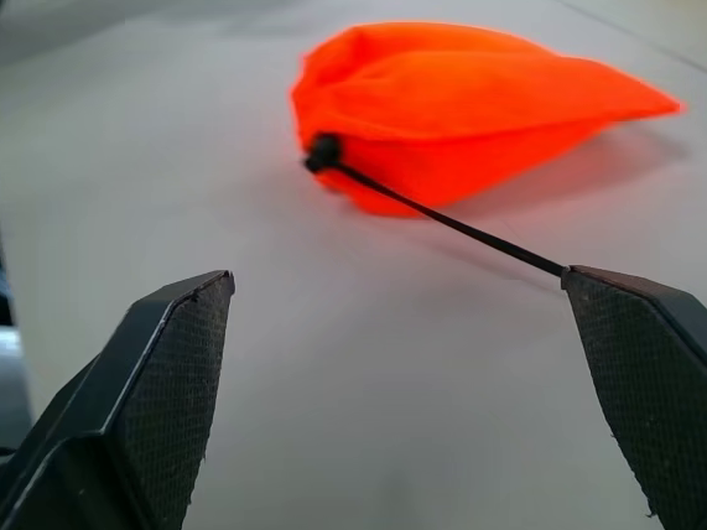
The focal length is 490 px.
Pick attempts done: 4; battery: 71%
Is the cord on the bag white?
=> No, the cord is black.
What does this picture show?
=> A bright orange drawstring pouch lies on a pale surface, with its black cord reaching toward one of two dark gripper fingers.
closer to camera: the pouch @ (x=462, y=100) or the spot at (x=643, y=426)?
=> spot at (x=643, y=426)
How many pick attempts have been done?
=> 4 pick attempts
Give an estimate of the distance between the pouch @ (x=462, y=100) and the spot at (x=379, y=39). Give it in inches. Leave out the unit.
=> 2.9
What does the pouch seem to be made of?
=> It seems to be made of soft fabric.
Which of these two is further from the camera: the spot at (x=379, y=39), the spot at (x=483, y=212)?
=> spot at (x=379, y=39)
